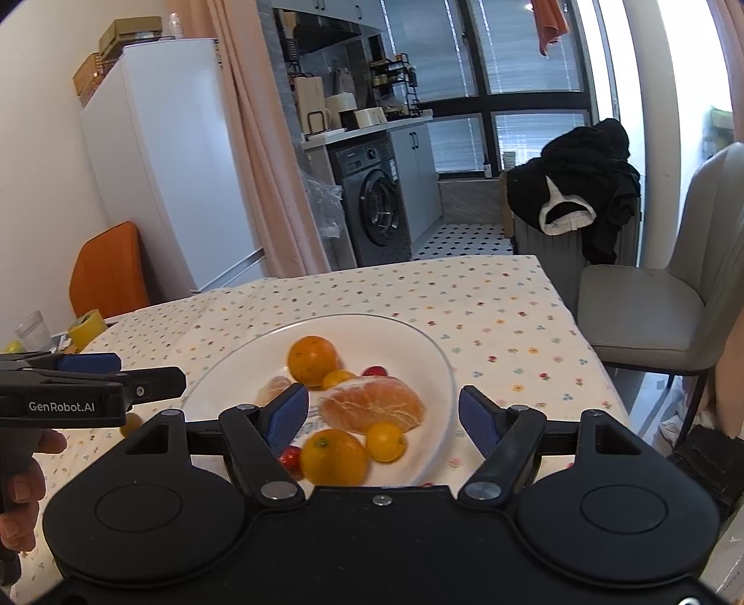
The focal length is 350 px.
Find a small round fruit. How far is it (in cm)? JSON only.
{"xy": [386, 444], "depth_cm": 19.3}
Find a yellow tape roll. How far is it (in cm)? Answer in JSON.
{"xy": [91, 324], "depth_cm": 45.9}
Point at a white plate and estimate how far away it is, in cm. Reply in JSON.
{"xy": [365, 341], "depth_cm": 28.2}
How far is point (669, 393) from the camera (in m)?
0.848
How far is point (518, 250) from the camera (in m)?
1.113
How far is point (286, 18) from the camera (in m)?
1.186
